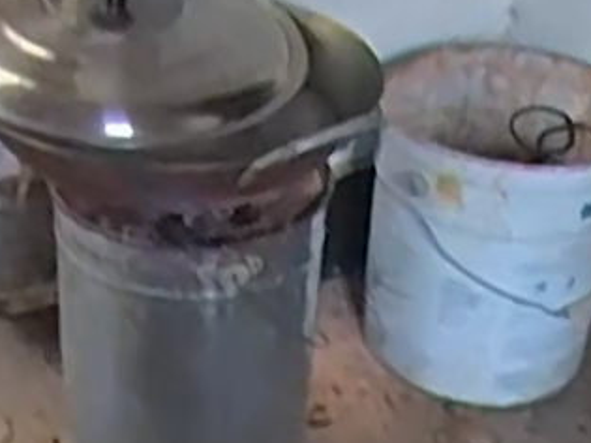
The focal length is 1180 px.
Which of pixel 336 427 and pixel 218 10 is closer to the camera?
pixel 218 10

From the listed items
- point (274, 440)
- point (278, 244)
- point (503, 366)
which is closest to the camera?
point (278, 244)

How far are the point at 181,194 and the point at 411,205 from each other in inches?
16.00

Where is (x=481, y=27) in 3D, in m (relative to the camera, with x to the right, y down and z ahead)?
(0.240, -0.252, 1.560)

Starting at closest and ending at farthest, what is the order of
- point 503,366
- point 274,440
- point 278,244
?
point 278,244 < point 274,440 < point 503,366

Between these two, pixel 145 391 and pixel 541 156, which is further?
pixel 541 156

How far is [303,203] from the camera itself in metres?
1.018

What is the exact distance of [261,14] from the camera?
1069mm

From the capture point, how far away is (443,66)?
1.439 meters

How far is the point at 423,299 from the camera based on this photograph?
1330 mm

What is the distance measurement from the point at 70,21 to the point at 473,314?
1.842 ft

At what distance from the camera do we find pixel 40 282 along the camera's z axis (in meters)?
1.288

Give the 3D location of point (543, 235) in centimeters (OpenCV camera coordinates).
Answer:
(25.6, 1.5, 125.7)

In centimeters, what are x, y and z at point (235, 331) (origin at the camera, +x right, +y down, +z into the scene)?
(-5.3, 9.6, 103.4)

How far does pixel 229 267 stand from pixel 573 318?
1.734 ft

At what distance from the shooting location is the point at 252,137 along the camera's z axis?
96.3cm

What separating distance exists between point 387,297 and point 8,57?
545mm

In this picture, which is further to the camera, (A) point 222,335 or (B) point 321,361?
(B) point 321,361

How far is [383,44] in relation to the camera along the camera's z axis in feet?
4.893

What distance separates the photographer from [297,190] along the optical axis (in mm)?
1005

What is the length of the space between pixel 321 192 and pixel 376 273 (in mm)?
386

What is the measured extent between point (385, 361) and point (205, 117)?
570mm

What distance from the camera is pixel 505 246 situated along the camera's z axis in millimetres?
1271
